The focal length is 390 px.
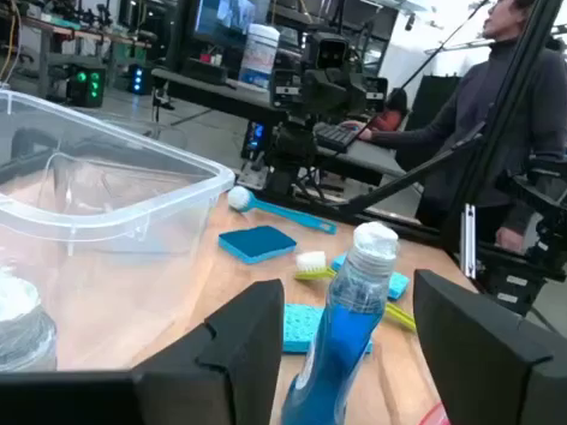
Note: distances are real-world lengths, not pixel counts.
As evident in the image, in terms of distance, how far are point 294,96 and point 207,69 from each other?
0.688 metres

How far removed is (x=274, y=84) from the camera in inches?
21.59

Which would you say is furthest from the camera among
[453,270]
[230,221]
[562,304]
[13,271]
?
[562,304]

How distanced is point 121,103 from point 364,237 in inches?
214.35

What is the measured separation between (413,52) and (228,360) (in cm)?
557.1

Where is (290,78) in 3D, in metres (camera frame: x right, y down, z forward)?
(0.010, -0.191, 0.556)

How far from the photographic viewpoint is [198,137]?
387.0 cm

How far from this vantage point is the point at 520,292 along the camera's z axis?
79.4 centimetres

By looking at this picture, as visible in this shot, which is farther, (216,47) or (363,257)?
(216,47)

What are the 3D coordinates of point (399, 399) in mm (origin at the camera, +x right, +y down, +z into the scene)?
(104, 168, 339)

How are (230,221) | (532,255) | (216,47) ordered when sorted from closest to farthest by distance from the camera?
(230,221) → (532,255) → (216,47)

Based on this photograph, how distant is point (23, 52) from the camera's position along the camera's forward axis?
4169mm

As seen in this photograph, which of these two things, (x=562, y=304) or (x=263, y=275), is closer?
(x=263, y=275)

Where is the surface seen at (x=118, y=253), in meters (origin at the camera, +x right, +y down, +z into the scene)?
(-0.095, 0.024, 0.230)

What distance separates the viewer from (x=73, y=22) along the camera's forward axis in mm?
4445

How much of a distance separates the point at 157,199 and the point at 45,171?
0.777ft

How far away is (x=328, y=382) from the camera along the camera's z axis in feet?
0.821

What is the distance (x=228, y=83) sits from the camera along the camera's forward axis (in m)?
1.284

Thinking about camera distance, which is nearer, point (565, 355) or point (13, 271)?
point (565, 355)

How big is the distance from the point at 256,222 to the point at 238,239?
0.320 ft

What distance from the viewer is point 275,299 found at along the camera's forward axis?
0.089 m

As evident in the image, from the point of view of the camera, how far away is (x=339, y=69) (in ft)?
1.912

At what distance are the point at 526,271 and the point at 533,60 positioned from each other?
0.419 meters
